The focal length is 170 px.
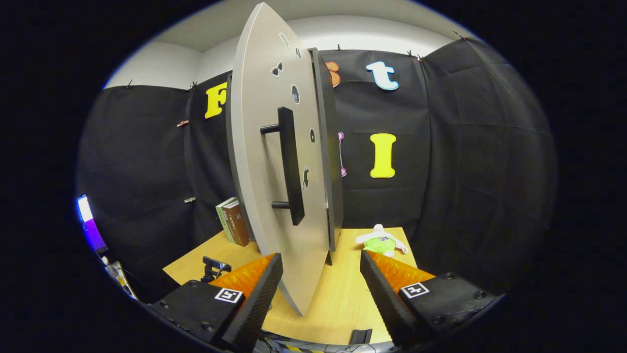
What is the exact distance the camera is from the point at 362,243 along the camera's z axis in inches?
29.01

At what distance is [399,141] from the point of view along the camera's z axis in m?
0.831

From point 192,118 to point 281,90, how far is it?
1.327m

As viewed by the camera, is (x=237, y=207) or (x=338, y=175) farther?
(x=237, y=207)

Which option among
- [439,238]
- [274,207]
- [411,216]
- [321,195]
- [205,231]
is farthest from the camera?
[205,231]

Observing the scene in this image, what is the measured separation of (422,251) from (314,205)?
42.63 inches

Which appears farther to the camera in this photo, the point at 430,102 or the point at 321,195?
the point at 430,102

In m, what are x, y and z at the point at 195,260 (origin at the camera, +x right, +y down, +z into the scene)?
(-0.644, 0.507, 0.590)

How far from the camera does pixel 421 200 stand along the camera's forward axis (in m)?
0.900

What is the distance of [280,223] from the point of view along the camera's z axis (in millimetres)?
195

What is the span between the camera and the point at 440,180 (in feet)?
2.451

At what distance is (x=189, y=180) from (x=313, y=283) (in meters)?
1.324

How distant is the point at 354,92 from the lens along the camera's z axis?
0.796m

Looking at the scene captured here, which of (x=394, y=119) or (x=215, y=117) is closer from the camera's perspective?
(x=394, y=119)

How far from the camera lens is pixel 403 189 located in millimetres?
906

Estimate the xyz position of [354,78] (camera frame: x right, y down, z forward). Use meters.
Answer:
(0.236, -0.649, 0.769)

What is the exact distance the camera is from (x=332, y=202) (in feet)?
1.610

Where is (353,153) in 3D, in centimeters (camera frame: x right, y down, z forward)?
(22.5, -14.9, 89.3)

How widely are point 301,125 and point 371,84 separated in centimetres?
77.6

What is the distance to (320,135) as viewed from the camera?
1.443 feet

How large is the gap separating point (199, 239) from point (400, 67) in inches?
84.37

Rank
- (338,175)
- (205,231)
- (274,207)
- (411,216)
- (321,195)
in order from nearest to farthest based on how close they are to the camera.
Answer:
(274,207)
(321,195)
(338,175)
(411,216)
(205,231)

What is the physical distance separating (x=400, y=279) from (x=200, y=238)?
1.594 meters
